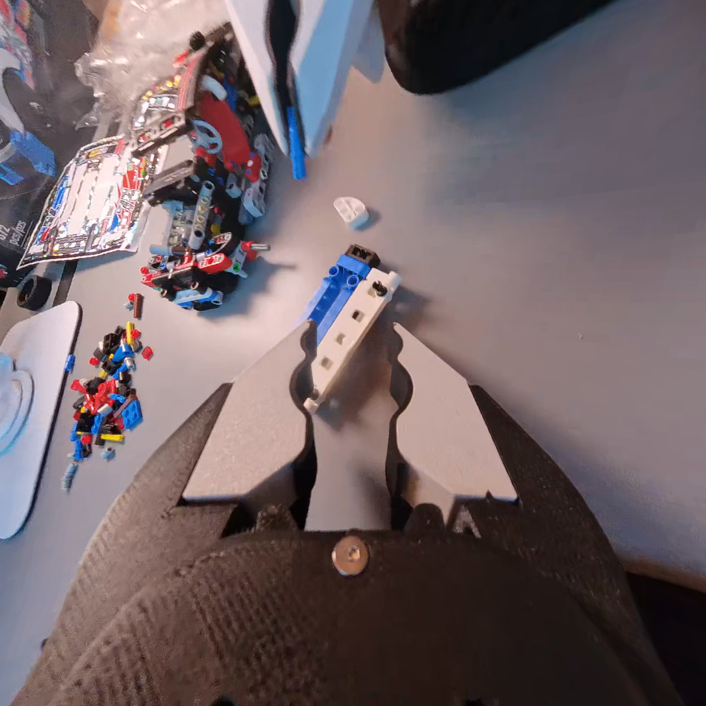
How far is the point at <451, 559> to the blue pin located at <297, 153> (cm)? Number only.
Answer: 13.7
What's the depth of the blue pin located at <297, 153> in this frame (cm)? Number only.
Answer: 11.7
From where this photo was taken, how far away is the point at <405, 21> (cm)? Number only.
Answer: 19.2
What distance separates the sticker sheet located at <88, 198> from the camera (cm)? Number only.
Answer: 34.0
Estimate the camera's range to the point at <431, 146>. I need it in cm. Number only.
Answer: 18.8
